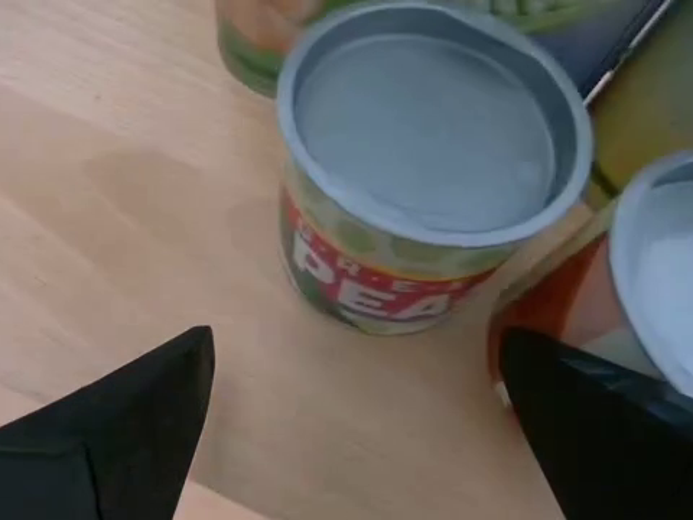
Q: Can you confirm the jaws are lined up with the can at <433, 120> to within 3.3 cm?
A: no
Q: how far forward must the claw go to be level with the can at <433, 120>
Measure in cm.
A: 0.6 cm
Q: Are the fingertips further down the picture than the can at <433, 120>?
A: yes
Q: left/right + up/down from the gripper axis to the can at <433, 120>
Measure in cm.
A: right: 1.3 cm / up: 4.9 cm
